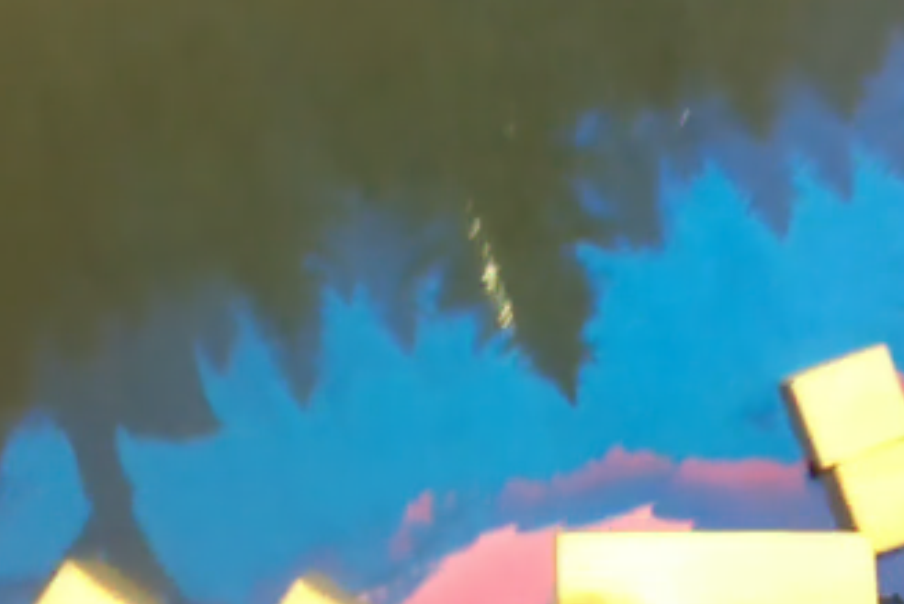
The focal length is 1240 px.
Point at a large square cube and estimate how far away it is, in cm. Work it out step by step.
Location: (850, 409)
Edge pixels: (797, 426), (900, 386)
Apparent span = sqrt((900 - 797)^2 + (426 - 386)^2) = 110 px
Real span ≈ 3.4 cm
Depth = focal length * real span / apparent span = 1240 * 3.4 / 110 = 38.3 cm
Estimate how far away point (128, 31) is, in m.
0.433
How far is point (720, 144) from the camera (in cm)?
42.4
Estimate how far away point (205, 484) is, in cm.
41.8
